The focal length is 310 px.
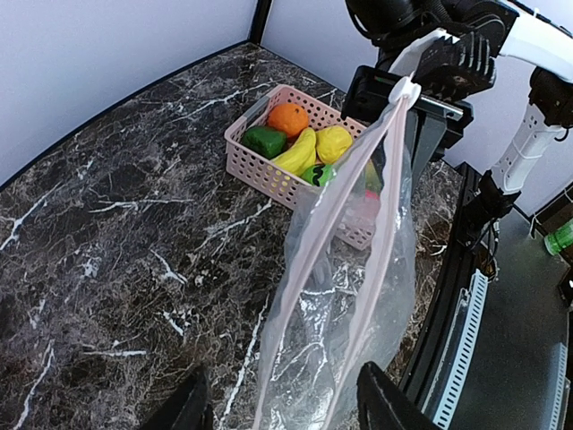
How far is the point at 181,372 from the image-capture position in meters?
0.34

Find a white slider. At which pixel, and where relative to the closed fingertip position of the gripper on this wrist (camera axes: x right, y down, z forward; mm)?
[404,88], offset (58, -116, 38)

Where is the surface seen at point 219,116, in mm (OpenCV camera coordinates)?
(-119, -202, 589)

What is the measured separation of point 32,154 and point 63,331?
1.121 ft

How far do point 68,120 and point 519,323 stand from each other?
102.1cm

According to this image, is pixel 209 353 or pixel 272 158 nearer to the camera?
pixel 209 353

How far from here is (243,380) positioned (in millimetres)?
351

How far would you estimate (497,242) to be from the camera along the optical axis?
0.57m

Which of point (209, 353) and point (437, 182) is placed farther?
point (437, 182)

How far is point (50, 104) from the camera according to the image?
1.369 feet

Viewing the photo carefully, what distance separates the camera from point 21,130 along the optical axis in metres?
0.39

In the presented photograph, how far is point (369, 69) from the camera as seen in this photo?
204 mm

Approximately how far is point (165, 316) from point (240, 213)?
197 millimetres

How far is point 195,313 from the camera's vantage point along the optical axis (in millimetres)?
382

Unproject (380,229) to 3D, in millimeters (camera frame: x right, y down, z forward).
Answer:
(42, 6, 123)

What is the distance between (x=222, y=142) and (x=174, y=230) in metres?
0.20

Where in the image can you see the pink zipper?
(326, 206)

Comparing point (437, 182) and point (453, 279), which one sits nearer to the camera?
point (453, 279)

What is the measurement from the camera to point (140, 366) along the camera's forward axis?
0.33 m
